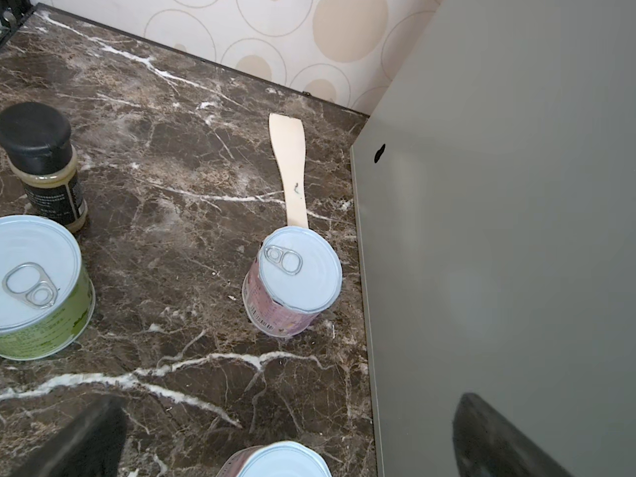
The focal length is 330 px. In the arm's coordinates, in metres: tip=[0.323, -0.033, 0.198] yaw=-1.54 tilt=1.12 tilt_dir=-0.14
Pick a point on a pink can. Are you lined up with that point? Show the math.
Pink can: pixel (292, 279)
Where the gripper would land if lowered straight down: (199, 457)
Gap right in the image ≈ 0.052 m
Gap up in the image ≈ 0.110 m
Image right, in the arm's axes = (cos(yaw), sin(yaw)) = (cos(-1.54), sin(-1.54)) = (0.031, -1.000)
Image up, in the arm's axes = (-sin(yaw), cos(yaw)) = (1.000, 0.031)
Move = gap right × image right + gap up × image up = 0.052 × (0.031, -1.000) + 0.110 × (1.000, 0.031) = (0.112, -0.049) m
Goal = tip + move = (0.323, -0.033) + (0.112, -0.049) = (0.435, -0.082) m
Distance to move = √(0.112² + (-0.049)²) = 0.122 m
Lined up (within 0.02 m)? 0.122 ≥ 0.02, so no
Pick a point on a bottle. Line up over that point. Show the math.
Bottle: pixel (31, 129)
Where the gripper would land if lowered straight down: (199, 457)
Gap right in the image ≈ -0.140 m
Gap up in the image ≈ 0.158 m
Image right, in the arm's axes = (cos(yaw), sin(yaw)) = (cos(-1.54), sin(-1.54)) = (0.031, -1.000)
Image up, in the arm's axes = (-sin(yaw), cos(yaw)) = (1.000, 0.031)
Move = gap right × image right + gap up × image up = -0.140 × (0.031, -1.000) + 0.158 × (1.000, 0.031) = (0.154, 0.145) m
Goal = tip + move = (0.323, -0.033) + (0.154, 0.145) = (0.477, 0.112) m
Distance to move = √(0.154² + 0.145²) = 0.212 m
Lined up to begin with (within 0.02 m)? 0.212 ≥ 0.02, so no
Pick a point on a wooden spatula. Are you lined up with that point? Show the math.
Wooden spatula: pixel (286, 129)
Where the gripper would land if lowered straight down: (199, 457)
Gap right in the image ≈ 0.067 m
Gap up in the image ≈ 0.349 m
Image right, in the arm's axes = (cos(yaw), sin(yaw)) = (cos(-1.54), sin(-1.54)) = (0.031, -1.000)
Image up, in the arm's axes = (-sin(yaw), cos(yaw)) = (1.000, 0.031)
Move = gap right × image right + gap up × image up = 0.067 × (0.031, -1.000) + 0.349 × (1.000, 0.031) = (0.351, -0.056) m
Goal = tip + move = (0.323, -0.033) + (0.351, -0.056) = (0.674, -0.089) m
Distance to move = √(0.351² + (-0.056)²) = 0.355 m
Lined up (within 0.02 m)? 0.355 ≥ 0.02, so no
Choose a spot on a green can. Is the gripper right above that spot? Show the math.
Green can: pixel (12, 288)
Where the gripper would land if lowered straight down: (199, 457)
Gap right in the image ≈ -0.132 m
Gap up in the image ≈ 0.078 m
Image right, in the arm's axes = (cos(yaw), sin(yaw)) = (cos(-1.54), sin(-1.54)) = (0.031, -1.000)
Image up, in the arm's axes = (-sin(yaw), cos(yaw)) = (1.000, 0.031)
Move = gap right × image right + gap up × image up = -0.132 × (0.031, -1.000) + 0.078 × (1.000, 0.031) = (0.074, 0.134) m
Goal = tip + move = (0.323, -0.033) + (0.074, 0.134) = (0.397, 0.101) m
Distance to move = √(0.074² + 0.134²) = 0.153 m
Lined up (within 0.02 m)? 0.153 ≥ 0.02, so no
